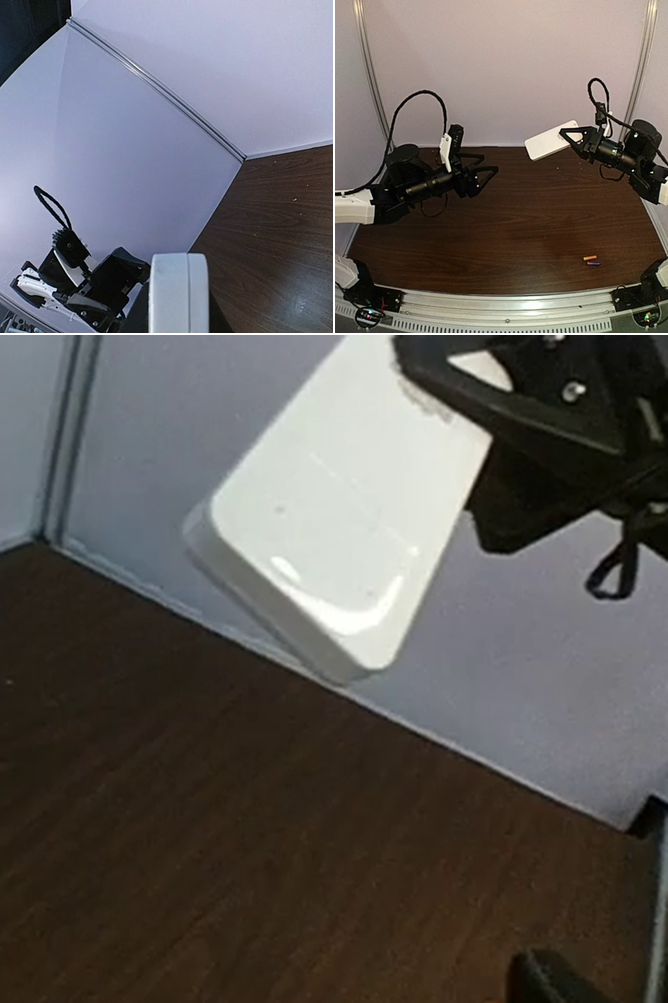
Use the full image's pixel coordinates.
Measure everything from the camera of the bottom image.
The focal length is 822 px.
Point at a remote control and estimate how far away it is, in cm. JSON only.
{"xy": [340, 492], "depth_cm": 19.1}
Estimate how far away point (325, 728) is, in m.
0.693
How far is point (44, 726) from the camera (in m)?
0.601
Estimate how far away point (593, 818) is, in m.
0.654
